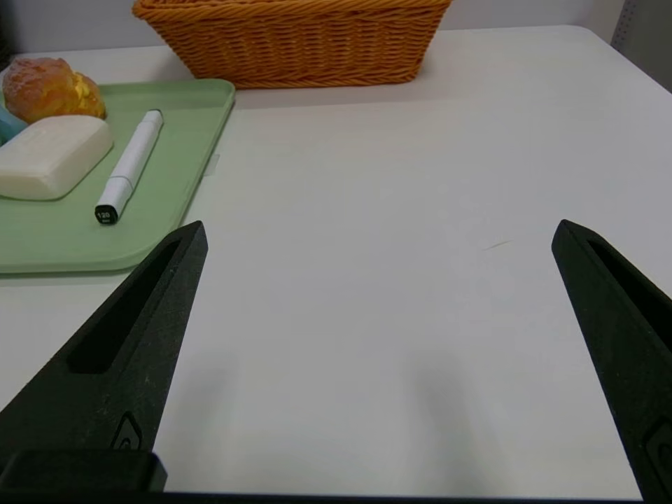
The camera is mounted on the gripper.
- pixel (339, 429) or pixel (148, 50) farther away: Pixel (148, 50).
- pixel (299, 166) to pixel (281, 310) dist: 5.6 in.
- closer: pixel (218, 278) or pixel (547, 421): Pixel (547, 421).
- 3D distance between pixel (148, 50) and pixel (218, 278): 17.6 in.
